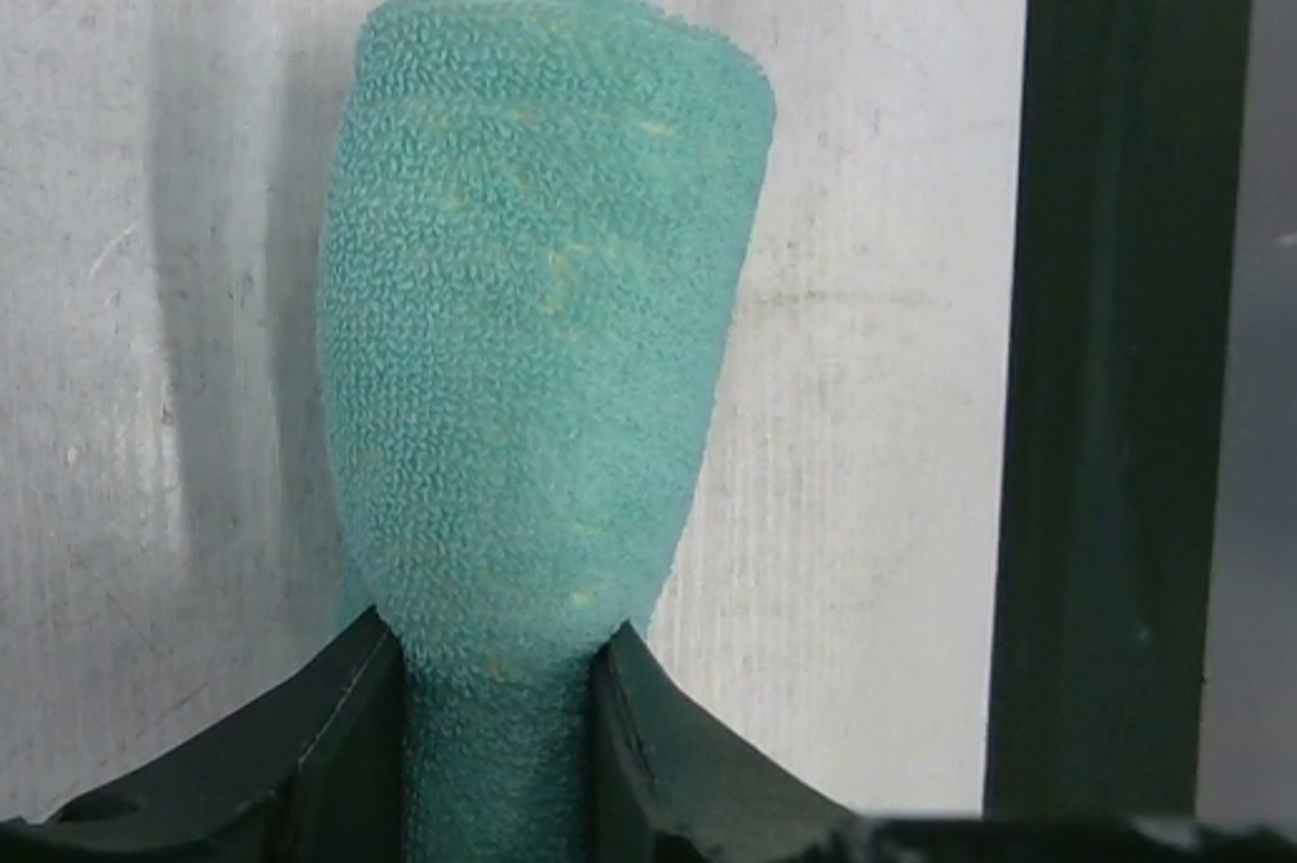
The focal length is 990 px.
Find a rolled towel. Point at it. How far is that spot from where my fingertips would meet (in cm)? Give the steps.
Where the fingertips would meet: at (498, 627), depth ~ 14.9 cm
Rolled towel: at (543, 327), depth ~ 11.0 cm
Ahead = object depth - fingertip depth = 11.0 - 14.9 = -3.9 cm
Right of the fingertips ~ 0.6 cm
Down from the fingertips ~ -3.8 cm
Straight-line distance = sqrt(ahead**2 + right**2 + down**2) = sqrt((-3.9)**2 + 0.6**2 + (-3.8)**2) = 5.5 cm
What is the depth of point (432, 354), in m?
0.111
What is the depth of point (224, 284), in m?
0.144
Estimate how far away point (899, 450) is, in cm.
24.0
